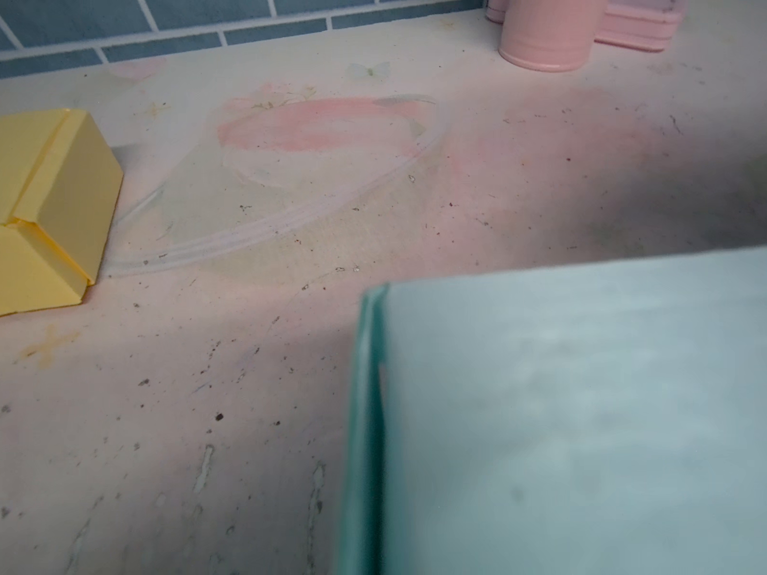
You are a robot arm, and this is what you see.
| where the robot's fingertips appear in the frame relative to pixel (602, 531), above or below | above |
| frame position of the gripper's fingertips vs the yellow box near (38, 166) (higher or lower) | lower |
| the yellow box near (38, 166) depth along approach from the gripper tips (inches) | 4.6 |
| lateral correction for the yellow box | left |
